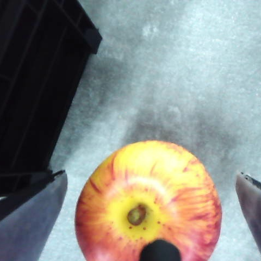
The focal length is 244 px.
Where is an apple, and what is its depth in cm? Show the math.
Pixel: (148, 203)
Opposite edges: (78, 200), (219, 200)
Size in pixels = 219 - 78 = 141 px
Real size ≈ 6.5 cm
Depth = focal length × real size / size in pixels = 244 × 6.5 / 141 = 11.2 cm
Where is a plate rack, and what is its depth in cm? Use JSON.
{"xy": [25, 92], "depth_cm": 13.2}
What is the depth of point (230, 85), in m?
0.172
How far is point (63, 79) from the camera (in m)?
0.164
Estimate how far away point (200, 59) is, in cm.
17.7
